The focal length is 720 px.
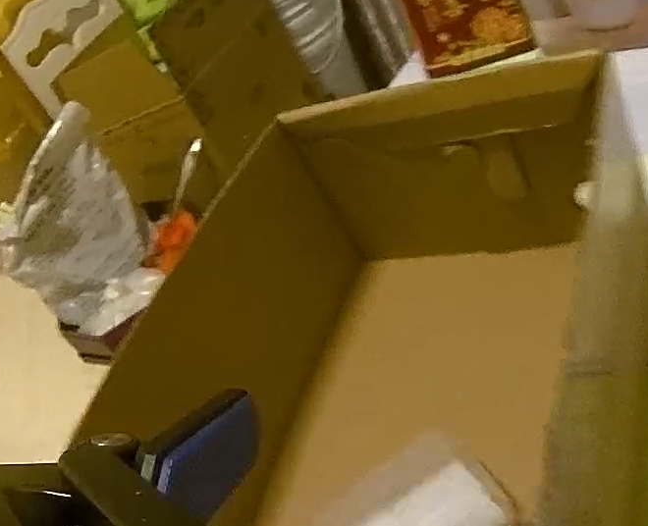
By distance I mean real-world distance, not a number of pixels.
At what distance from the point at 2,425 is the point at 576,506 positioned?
1.197m

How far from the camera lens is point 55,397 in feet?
3.833

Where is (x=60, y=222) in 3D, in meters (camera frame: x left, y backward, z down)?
(0.448, -1.180, -0.062)

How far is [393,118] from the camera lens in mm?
422

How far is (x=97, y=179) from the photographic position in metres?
1.190

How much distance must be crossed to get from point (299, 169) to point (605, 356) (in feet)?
0.873

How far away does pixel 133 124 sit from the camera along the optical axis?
125.0 centimetres

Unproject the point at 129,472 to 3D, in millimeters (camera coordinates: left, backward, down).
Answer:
(26, -89, 26)

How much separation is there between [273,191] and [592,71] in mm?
204

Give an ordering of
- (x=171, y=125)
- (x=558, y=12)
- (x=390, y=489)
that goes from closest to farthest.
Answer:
(x=390, y=489), (x=558, y=12), (x=171, y=125)

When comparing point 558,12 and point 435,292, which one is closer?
point 435,292

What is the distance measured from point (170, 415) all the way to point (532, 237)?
24.5 centimetres

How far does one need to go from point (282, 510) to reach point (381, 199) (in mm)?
205

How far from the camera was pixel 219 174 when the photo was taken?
127.5 centimetres

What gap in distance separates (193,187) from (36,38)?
51.5cm

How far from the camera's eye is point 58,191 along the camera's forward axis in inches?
45.75

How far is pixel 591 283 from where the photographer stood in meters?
0.231

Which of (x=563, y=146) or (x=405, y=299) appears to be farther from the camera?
(x=405, y=299)

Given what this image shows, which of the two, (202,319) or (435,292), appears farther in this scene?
(435,292)

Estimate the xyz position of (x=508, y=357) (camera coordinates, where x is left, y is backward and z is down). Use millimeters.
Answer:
(-103, -402, 54)

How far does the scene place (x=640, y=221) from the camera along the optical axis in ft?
1.186

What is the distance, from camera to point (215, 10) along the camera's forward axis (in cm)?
129.4

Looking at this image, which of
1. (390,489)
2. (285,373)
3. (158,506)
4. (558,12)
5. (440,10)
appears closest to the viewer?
(158,506)
